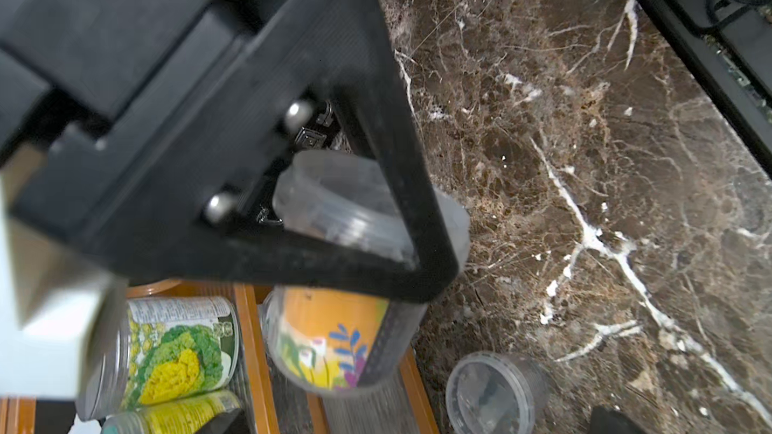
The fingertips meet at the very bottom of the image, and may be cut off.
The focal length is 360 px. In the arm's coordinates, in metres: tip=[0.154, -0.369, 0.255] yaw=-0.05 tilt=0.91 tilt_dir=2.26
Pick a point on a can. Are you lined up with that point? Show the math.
Can: pixel (166, 358)
Where the gripper would land, going straight down: (624, 331)
Gap right in the image ≈ -0.277 m
Gap up in the image ≈ -0.019 m
Image right, in the arm's axes = (cos(yaw), sin(yaw)) = (cos(-0.05), sin(-0.05)) = (0.999, -0.050)
Image up, in the arm's axes = (-sin(yaw), cos(yaw)) = (0.050, 0.999)
Move = gap right · image right + gap up · image up = -0.277 · (0.999, -0.050) + (-0.019) · (0.050, 0.999) = (-0.278, -0.005) m
Goal = tip + move = (0.154, -0.369) + (-0.278, -0.005) = (-0.124, -0.374) m
Length of the move = √((-0.278)² + (-0.005)²) = 0.278 m
Lined up (within 0.02 m)? 0.278 ≥ 0.02, so no
